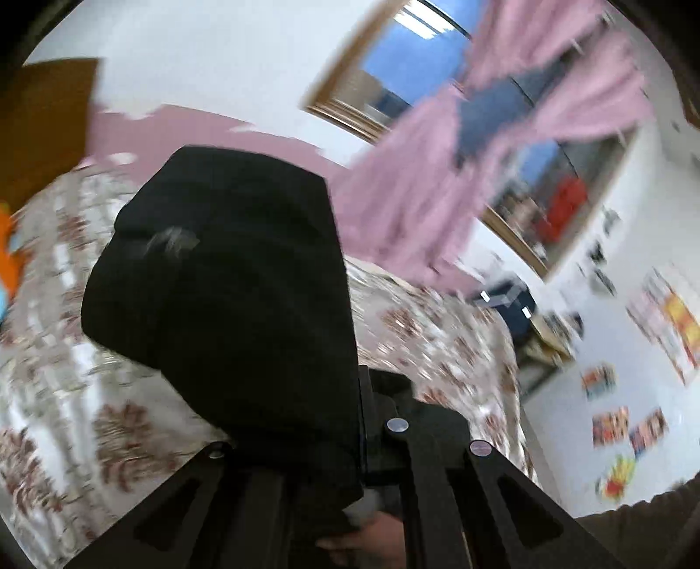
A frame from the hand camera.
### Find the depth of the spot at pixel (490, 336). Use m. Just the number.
1.171

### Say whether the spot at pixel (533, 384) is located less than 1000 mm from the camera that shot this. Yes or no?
no

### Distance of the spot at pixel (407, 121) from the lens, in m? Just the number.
0.800

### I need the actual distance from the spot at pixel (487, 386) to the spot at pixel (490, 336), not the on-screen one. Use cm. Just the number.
27.1

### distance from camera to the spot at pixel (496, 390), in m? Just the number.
1.015

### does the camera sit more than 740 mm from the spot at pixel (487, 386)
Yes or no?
yes

